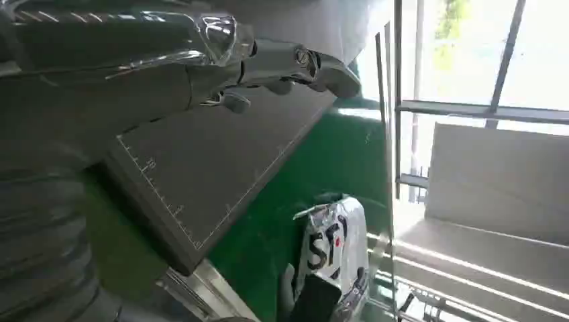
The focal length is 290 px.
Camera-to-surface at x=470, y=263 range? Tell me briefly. Depth: 3.37 metres.
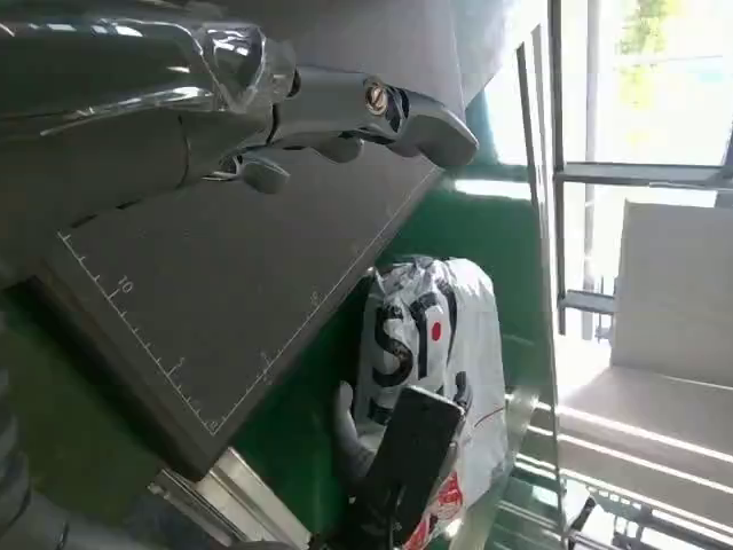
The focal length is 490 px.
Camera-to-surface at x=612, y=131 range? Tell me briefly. Depth: 2.89 metres.
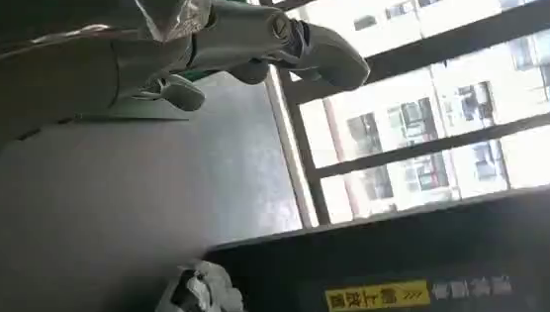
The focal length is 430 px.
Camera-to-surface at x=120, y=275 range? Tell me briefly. Depth: 0.30 metres.
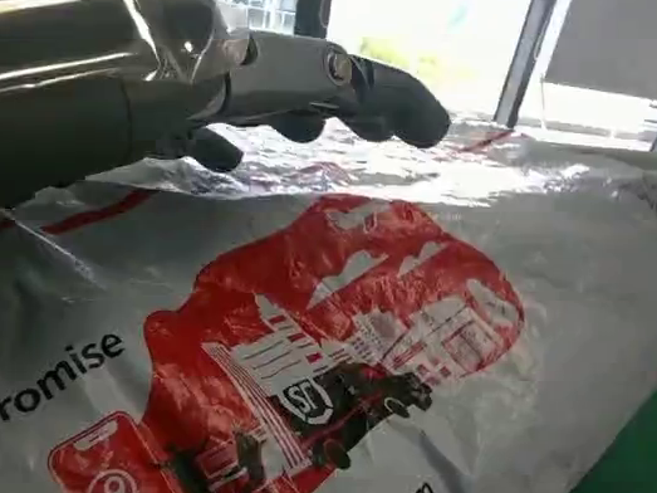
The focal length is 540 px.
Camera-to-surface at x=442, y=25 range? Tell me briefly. Depth: 2.80 metres.
